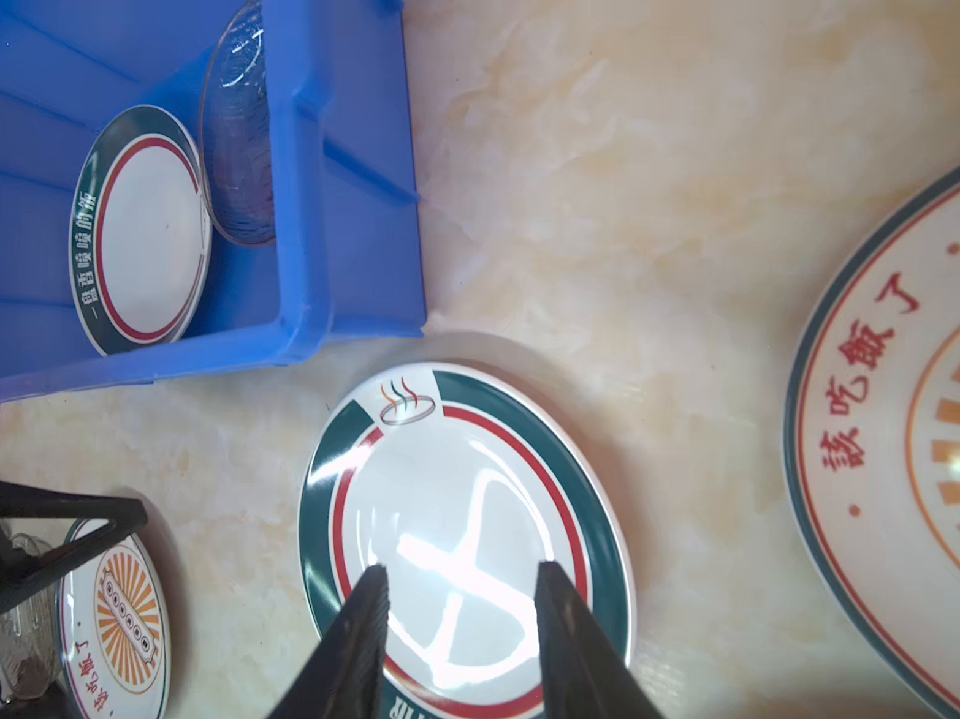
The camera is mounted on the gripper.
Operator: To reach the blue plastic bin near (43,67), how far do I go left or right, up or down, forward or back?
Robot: Roughly 30.5 centimetres to the left, 12.6 centimetres up and 30.1 centimetres forward.
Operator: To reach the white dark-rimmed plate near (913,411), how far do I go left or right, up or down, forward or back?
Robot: Roughly 14.7 centimetres to the right, 1.2 centimetres up and 4.6 centimetres forward.
